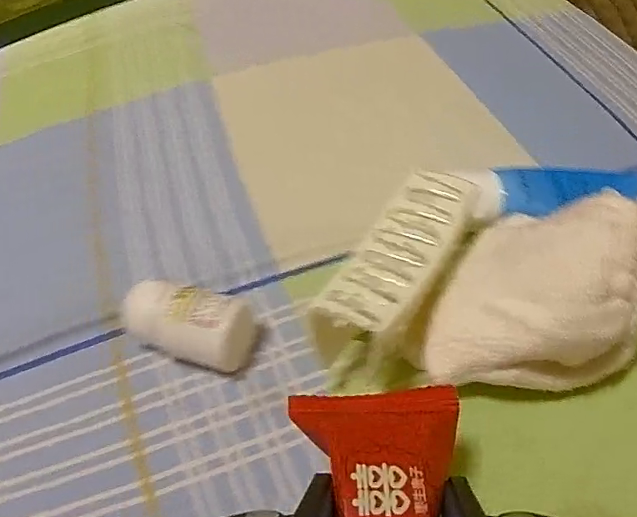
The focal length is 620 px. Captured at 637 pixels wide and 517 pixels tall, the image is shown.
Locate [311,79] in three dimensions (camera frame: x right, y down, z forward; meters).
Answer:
(-0.006, -0.102, 0.348)

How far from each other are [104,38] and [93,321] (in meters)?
0.252

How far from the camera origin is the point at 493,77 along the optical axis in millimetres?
347

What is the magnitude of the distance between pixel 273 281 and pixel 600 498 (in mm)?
146

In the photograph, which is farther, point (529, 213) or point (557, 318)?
point (529, 213)

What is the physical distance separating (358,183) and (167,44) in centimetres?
19.1

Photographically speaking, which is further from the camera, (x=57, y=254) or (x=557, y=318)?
(x=57, y=254)

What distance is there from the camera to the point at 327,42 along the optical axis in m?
0.378

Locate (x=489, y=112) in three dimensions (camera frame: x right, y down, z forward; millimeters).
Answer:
(90, -80, 322)

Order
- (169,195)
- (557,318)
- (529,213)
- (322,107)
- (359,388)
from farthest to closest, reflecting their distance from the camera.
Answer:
(322,107)
(169,195)
(529,213)
(359,388)
(557,318)

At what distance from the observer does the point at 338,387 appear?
0.696 ft

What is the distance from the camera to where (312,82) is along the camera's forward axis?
0.346 metres

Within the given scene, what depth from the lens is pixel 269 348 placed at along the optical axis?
226 mm

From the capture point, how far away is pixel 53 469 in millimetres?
195

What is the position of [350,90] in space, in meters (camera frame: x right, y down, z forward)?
(0.016, -0.093, 0.338)

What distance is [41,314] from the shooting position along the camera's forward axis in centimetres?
24.3

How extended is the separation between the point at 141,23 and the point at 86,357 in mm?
280

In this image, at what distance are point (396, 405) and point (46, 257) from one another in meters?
0.195

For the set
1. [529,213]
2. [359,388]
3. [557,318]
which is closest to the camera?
[557,318]

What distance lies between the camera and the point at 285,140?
1.017 ft

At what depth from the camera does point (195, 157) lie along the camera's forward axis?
1.001 feet

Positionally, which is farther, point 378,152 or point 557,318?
point 378,152

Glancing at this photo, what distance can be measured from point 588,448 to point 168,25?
37.1 centimetres
